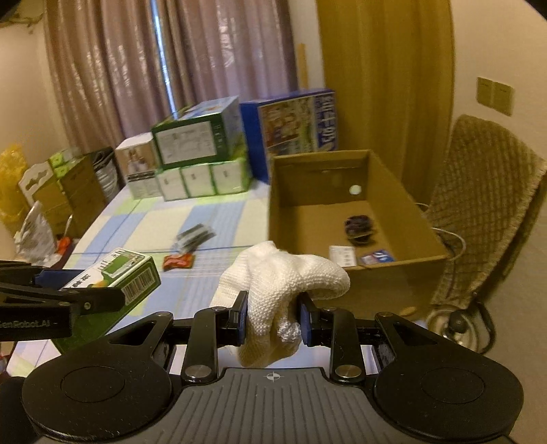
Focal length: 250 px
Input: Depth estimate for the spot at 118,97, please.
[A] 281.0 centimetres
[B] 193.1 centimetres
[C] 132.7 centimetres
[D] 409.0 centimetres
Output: [C] 132.7 centimetres
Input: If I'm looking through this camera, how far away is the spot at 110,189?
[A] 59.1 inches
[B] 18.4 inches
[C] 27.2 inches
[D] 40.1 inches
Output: [A] 59.1 inches
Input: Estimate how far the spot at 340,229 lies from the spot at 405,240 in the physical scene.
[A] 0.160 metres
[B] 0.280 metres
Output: [A] 0.160 metres
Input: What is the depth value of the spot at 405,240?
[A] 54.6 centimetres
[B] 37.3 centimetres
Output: [B] 37.3 centimetres
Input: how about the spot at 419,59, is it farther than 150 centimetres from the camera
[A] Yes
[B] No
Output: [B] No
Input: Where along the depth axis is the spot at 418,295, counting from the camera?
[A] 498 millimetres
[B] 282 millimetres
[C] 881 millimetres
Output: [B] 282 millimetres
